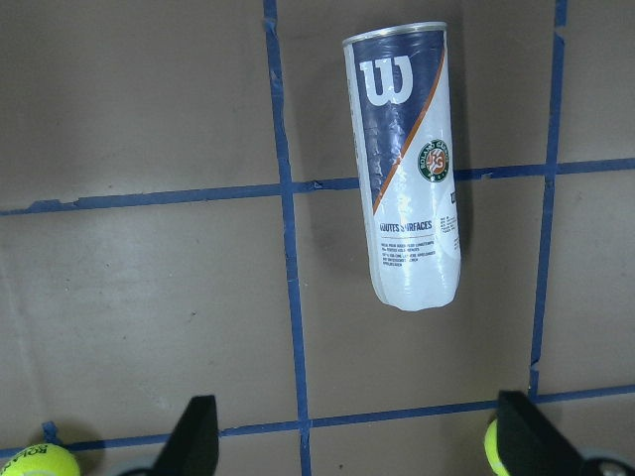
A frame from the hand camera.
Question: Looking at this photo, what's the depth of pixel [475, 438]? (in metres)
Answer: It's about 0.485 metres away.

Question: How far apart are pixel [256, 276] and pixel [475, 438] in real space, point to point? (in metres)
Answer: Roughly 0.293 metres.

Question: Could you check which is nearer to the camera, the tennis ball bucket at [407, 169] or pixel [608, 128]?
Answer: It's the tennis ball bucket at [407, 169].

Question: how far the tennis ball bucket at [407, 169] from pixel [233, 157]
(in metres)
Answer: My estimate is 0.148 metres.

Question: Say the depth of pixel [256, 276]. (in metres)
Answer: Looks like 0.416 metres.

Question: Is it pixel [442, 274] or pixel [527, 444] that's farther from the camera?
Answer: Pixel [442, 274] is the more distant one.

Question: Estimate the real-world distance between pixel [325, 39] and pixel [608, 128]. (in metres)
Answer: The distance is about 0.263 metres.

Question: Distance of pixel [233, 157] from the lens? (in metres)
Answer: About 0.387 metres.

